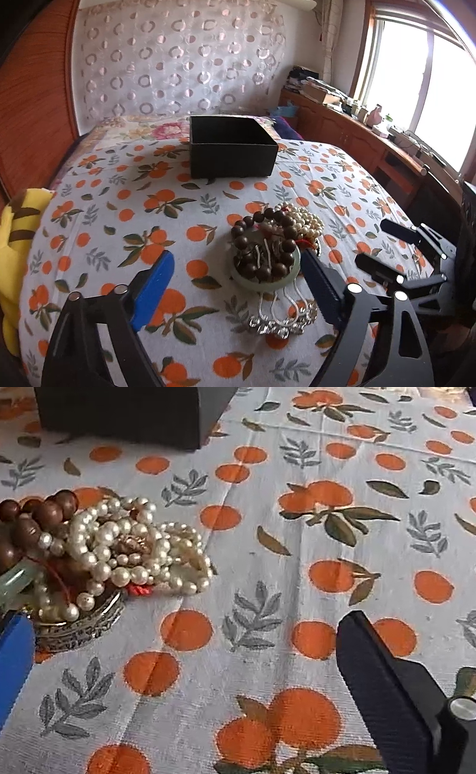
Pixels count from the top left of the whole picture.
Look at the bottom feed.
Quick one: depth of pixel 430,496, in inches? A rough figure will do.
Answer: approx. 10 in
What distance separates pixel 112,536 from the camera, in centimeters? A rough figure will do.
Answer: approx. 19 cm
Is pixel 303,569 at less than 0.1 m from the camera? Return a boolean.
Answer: false
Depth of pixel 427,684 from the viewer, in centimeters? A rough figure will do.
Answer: approx. 9 cm
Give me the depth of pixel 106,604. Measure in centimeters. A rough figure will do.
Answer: approx. 17 cm
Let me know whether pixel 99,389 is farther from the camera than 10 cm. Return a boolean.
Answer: true
